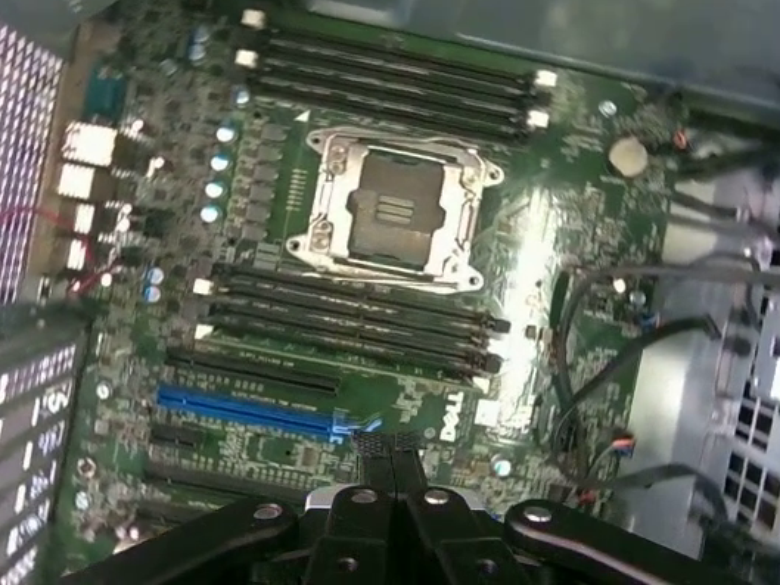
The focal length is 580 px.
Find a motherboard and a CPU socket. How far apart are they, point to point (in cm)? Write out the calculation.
Motherboard: at (338, 220), depth ≈ 29.4 cm
CPU socket: at (397, 198), depth ≈ 29.9 cm
Difference in the image plane ≈ 3.2 cm
Depth difference = 29.9 - 29.4 = 0.5 cm
Total distance = √(difference in the image plane² + depth difference²) = √(3.2² + 0.5²) = 3.2 cm
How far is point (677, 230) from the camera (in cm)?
31.8
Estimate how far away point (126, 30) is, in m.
0.28
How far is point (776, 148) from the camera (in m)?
0.32
